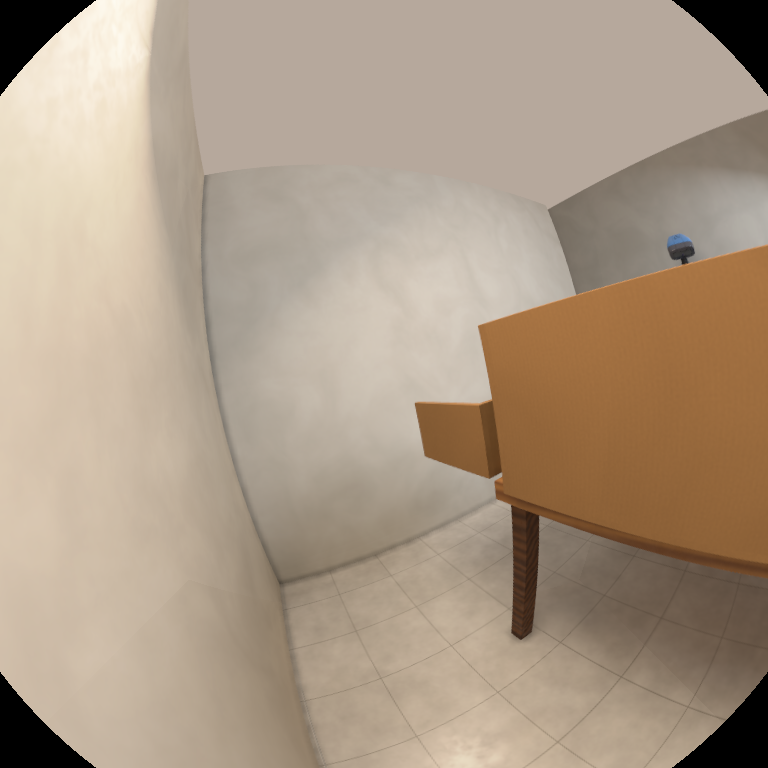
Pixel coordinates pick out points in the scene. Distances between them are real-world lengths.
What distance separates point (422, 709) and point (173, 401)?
4.094ft

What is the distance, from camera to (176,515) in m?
0.486

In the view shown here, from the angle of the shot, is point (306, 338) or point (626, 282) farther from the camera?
point (306, 338)

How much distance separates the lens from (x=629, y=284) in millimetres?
292

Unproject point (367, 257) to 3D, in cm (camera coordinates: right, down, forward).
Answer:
(-9.9, -76.0, 162.3)

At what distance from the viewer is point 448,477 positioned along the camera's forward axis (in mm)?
1768

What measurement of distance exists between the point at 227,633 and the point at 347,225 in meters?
1.952

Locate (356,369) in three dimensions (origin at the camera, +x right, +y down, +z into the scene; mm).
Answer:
(-150, -79, 1574)

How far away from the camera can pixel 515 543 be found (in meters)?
0.718

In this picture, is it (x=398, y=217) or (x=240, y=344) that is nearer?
(x=240, y=344)

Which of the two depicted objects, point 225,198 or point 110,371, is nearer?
point 110,371

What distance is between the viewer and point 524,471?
57.4 cm

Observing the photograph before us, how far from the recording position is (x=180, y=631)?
0.908 feet

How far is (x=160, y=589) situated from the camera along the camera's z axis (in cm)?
29.4

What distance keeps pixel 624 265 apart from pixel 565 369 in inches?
107.24

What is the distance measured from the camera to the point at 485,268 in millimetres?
1969

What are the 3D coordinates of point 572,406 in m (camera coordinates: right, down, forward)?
(0.334, 0.040, 0.437)

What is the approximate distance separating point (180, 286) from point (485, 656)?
5.856 feet

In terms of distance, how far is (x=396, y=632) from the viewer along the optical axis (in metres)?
0.908

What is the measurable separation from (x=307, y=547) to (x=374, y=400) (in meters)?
0.935

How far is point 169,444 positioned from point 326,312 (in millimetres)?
1116

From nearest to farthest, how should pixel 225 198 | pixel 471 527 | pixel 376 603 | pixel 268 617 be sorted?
pixel 268 617, pixel 376 603, pixel 225 198, pixel 471 527

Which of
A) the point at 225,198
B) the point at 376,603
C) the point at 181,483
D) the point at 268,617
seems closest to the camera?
the point at 181,483
